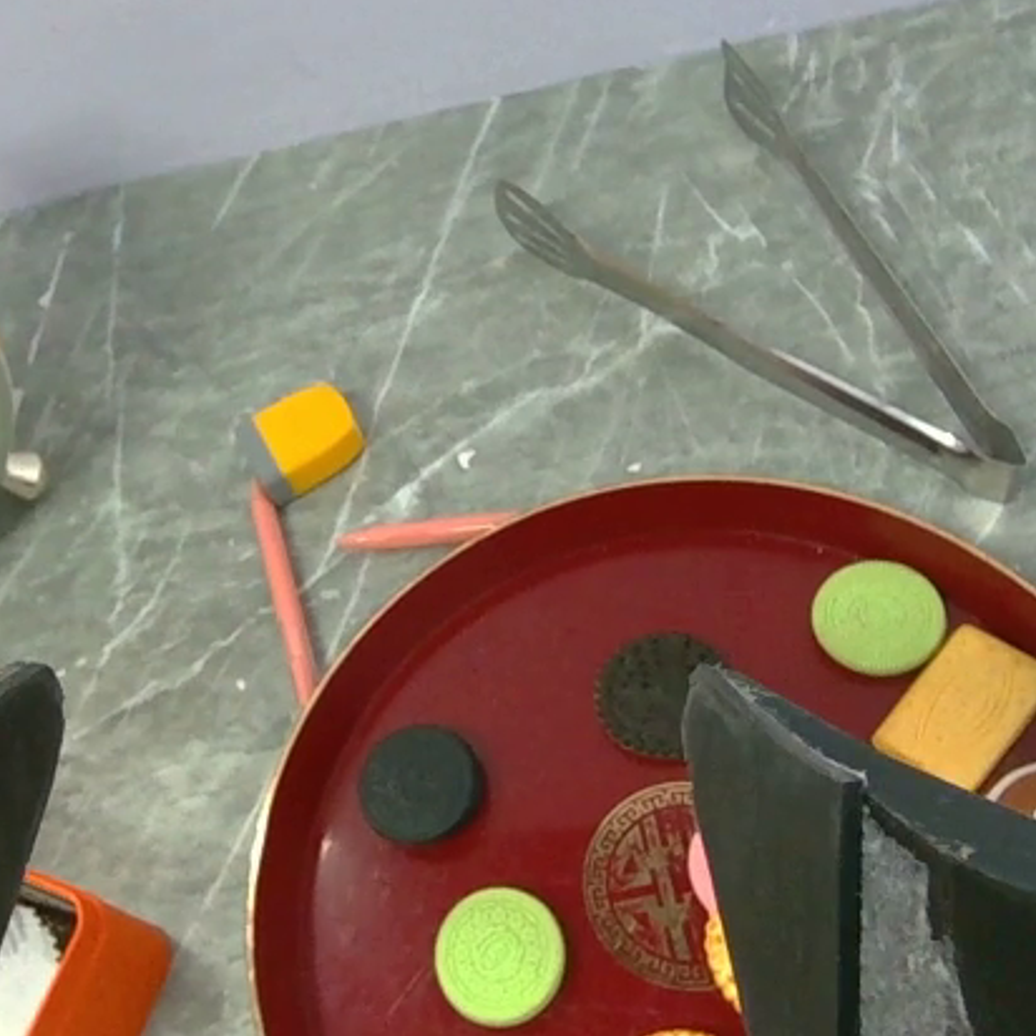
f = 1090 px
Question: I'd like to know the width of the black round cookie at pixel <418, 785>. [mm]
Answer: Best guess: 45 mm.

Question: Need depth of the round dark-red plate at pixel <700, 556> from the camera. [mm]
Answer: 430 mm.

Question: depth of the black round cookie at pixel <418, 785>
[mm]
Answer: I'd estimate 403 mm.

